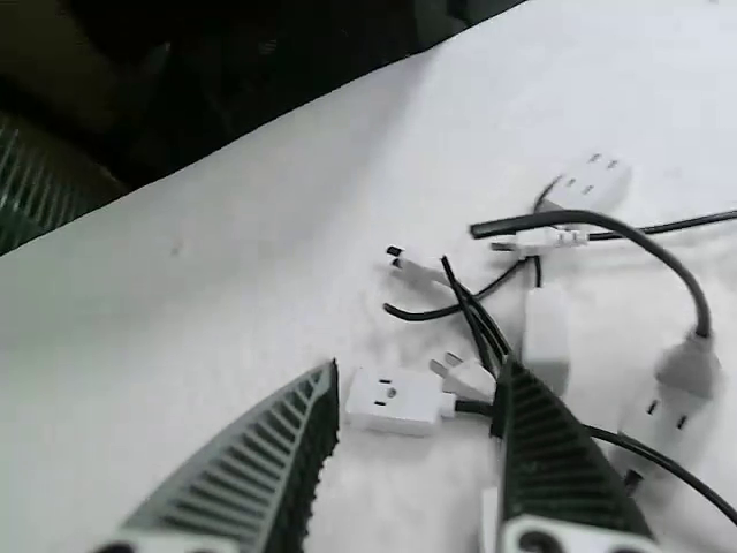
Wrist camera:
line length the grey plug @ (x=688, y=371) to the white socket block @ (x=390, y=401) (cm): 13.4
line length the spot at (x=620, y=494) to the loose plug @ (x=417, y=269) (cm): 24.0
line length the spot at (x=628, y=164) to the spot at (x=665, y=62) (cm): 12.8
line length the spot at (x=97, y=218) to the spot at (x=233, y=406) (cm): 30.0
